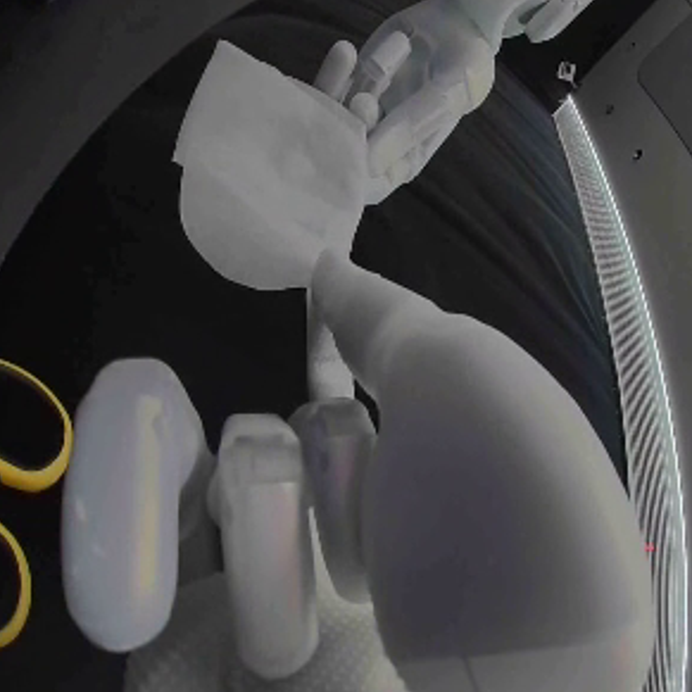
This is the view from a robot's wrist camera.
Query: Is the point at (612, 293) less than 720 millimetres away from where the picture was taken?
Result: No
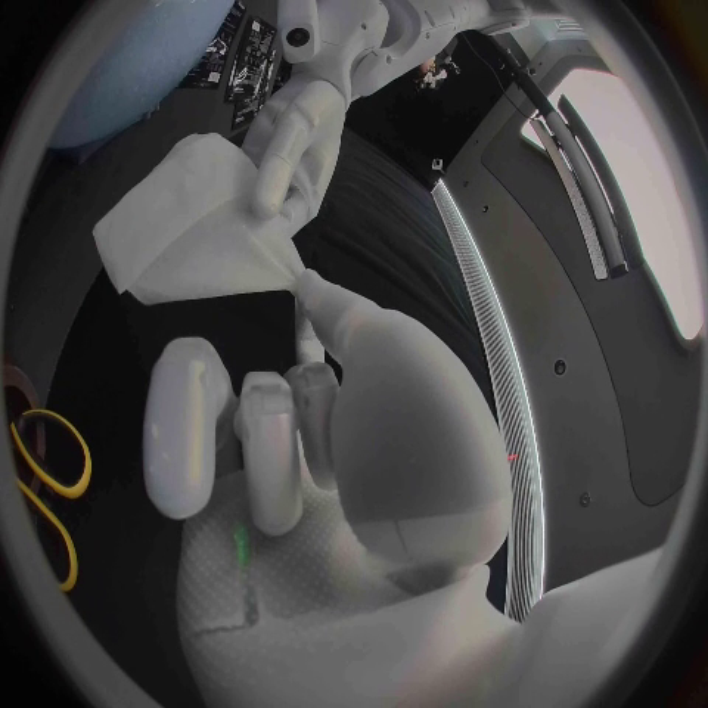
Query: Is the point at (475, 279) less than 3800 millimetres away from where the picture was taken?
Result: Yes
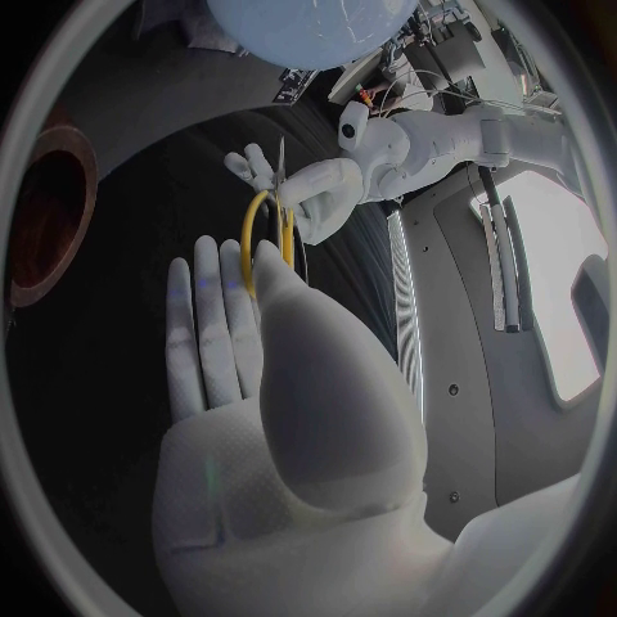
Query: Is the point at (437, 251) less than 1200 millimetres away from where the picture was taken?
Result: No
